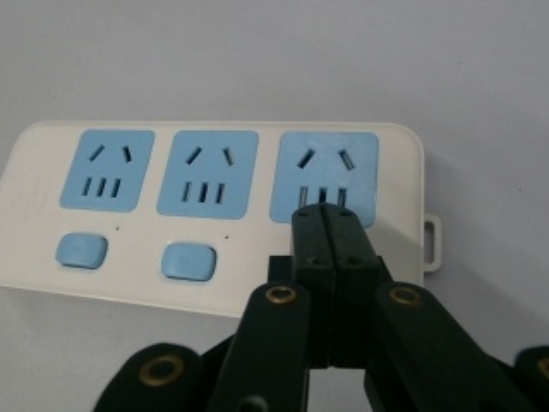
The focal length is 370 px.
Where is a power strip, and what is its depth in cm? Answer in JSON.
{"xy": [143, 210], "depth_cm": 13.4}
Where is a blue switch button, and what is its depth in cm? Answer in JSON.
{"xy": [187, 260], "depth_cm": 12.4}
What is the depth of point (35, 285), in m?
0.133
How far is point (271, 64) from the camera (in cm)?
18.2
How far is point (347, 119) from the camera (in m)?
0.164
